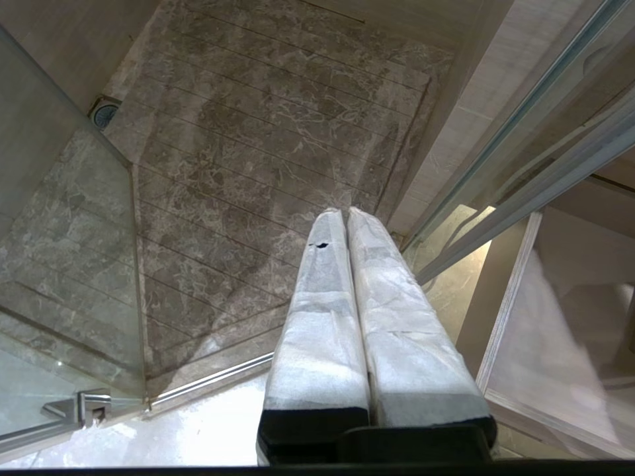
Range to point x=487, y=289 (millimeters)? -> Looks like 666 mm.
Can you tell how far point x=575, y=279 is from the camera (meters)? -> Its depth is about 0.745 m.
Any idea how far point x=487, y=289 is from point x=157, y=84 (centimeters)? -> The distance is about 90.7 cm.
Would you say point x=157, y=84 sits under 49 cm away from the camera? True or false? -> false
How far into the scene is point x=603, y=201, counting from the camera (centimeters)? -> Maybe 68.7 cm.
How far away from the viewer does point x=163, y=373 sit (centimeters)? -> It's 87.3 cm away.
